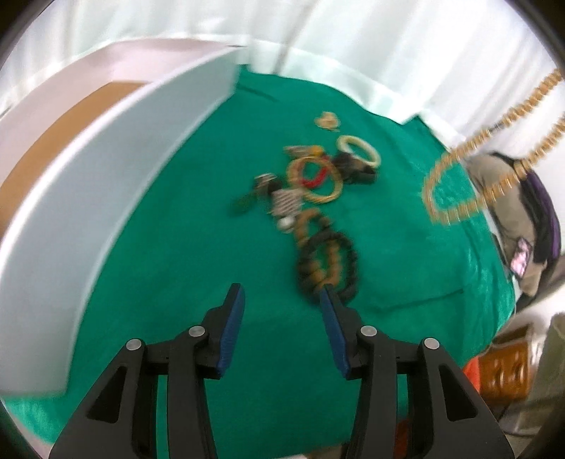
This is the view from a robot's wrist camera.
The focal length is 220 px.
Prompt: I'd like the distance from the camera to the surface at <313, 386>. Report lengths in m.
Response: 0.117 m

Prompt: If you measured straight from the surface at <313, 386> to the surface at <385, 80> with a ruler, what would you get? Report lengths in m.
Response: 0.608 m

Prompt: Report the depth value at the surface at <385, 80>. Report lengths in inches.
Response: 15.5 in

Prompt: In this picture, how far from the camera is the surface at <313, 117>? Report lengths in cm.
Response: 32.9 cm

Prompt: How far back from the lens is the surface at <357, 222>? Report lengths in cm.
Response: 21.4 cm

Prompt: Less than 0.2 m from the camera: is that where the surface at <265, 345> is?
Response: yes

